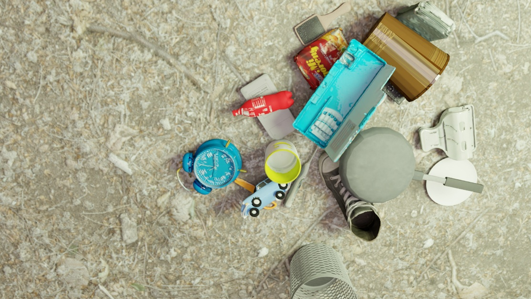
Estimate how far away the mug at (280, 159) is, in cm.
103.2
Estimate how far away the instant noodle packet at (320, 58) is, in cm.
100.0
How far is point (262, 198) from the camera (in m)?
1.023
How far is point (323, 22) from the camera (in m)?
0.977
